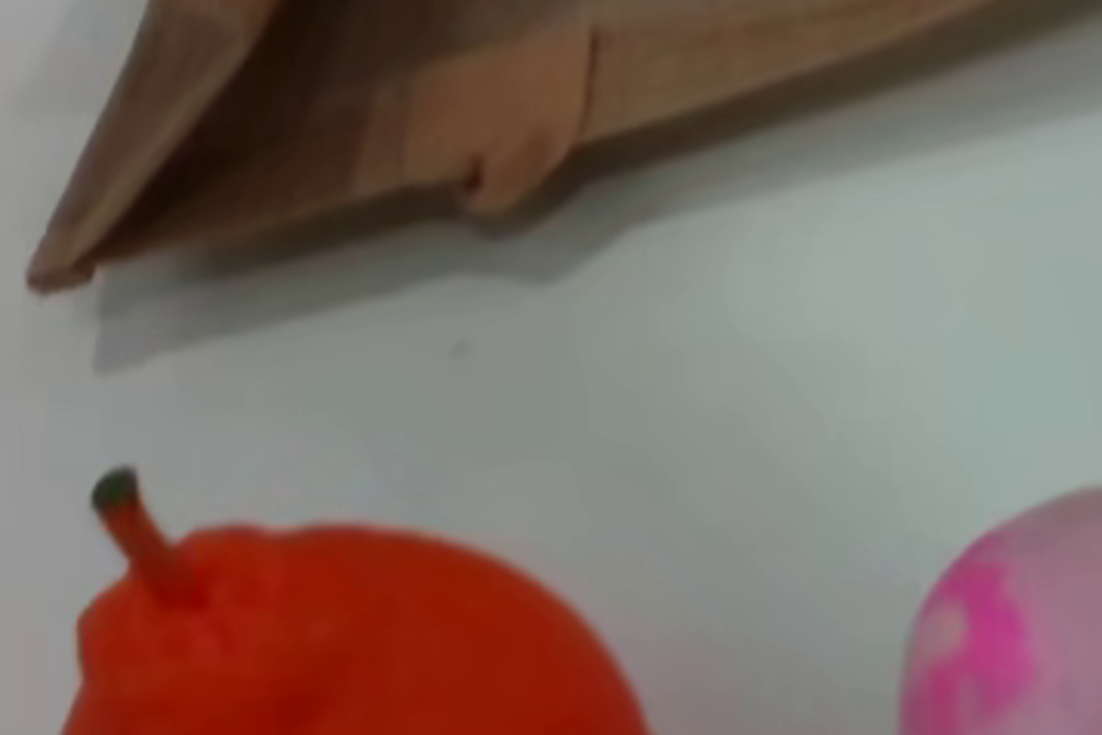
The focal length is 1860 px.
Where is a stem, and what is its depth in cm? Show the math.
Location: (155, 560)
Endpoints: (106, 477), (184, 607)
Apparent size = sqrt((184 - 106)^2 + (607 - 477)^2) = 152 px
Real size ≈ 1.9 cm
Distance = focal length * real size / apparent size = 1860 * 1.9 / 152 = 23.2 cm
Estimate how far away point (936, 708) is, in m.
0.219
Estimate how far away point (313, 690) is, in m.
0.222
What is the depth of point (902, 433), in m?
0.293
